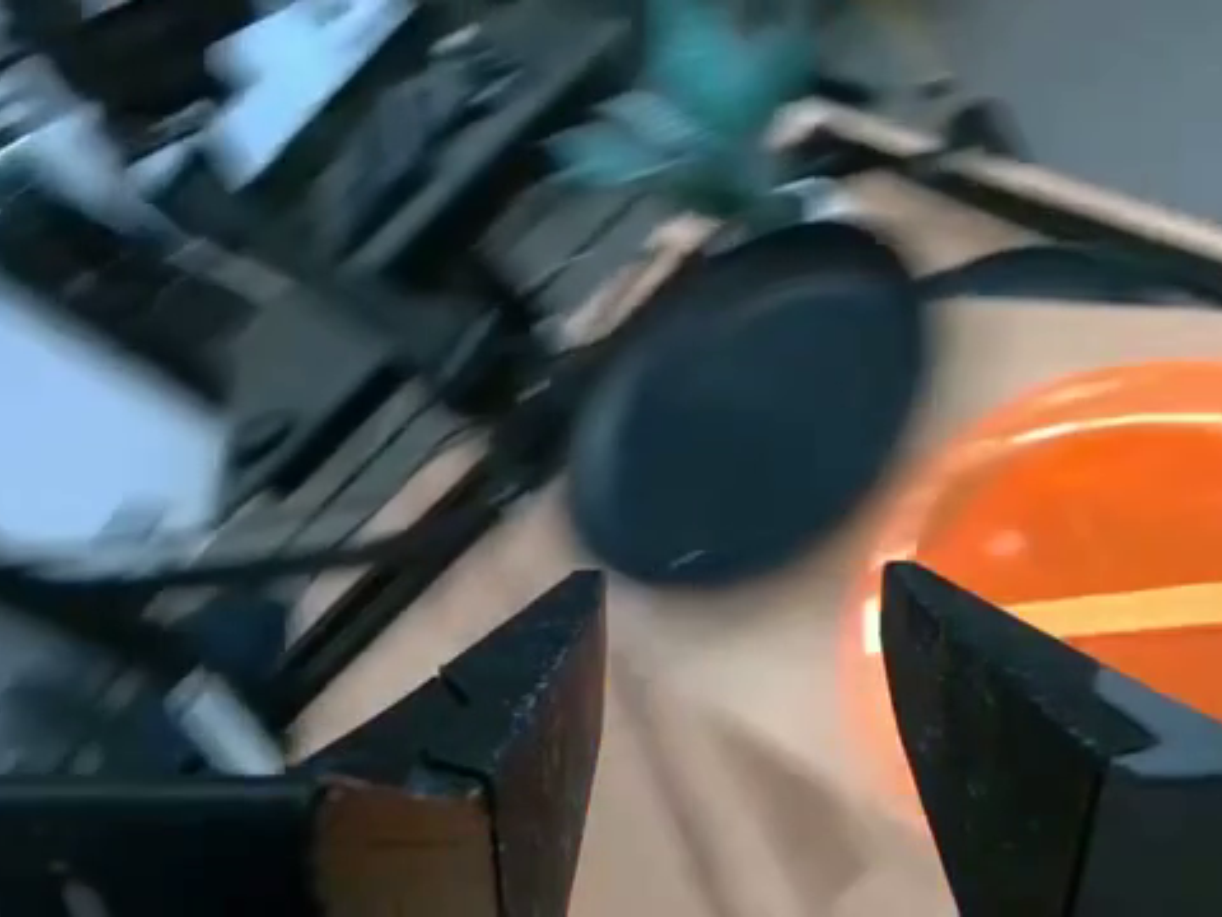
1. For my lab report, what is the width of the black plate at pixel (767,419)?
17.2 centimeters.
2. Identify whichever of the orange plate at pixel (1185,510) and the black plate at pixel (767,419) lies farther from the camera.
The black plate.
